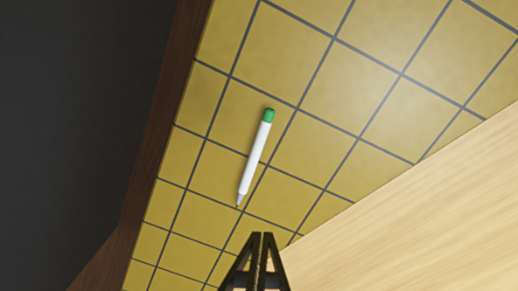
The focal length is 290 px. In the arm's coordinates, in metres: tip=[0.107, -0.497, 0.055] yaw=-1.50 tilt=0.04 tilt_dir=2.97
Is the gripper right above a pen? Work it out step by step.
Pen: pixel (255, 153)
Spot straight below the gripper: (273, 150)
Offset right in the image ≈ -0.013 m
Offset up in the image ≈ 0.001 m
Image right, in the arm's axes = (cos(yaw), sin(yaw)) = (cos(-1.50), sin(-1.50)) = (0.071, -0.997)
Image up, in the arm's axes = (-sin(yaw), cos(yaw)) = (0.997, 0.071)
Move = offset right × image right + offset up × image up = -0.013 × (0.071, -0.997) + 0.001 × (0.997, 0.071) = (0.000, 0.013) m
Target = tip + move = (0.107, -0.497) + (0.000, 0.013) = (0.107, -0.484) m
Distance to move = √(0.000² + 0.013²) = 0.013 m
Lined up (within 0.02 m)? 0.013 < 0.02, so yes
